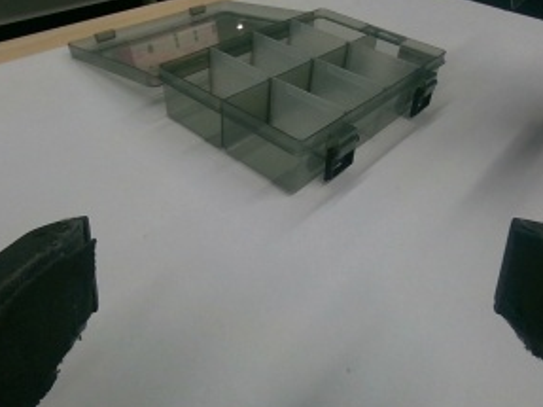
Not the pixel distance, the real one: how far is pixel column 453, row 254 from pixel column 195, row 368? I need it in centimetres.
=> 15.6
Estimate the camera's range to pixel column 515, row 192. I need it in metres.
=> 0.285
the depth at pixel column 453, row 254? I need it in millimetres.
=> 239
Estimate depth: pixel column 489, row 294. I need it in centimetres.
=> 22.1
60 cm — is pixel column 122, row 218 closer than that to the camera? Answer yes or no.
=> Yes
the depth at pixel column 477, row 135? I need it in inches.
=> 13.1
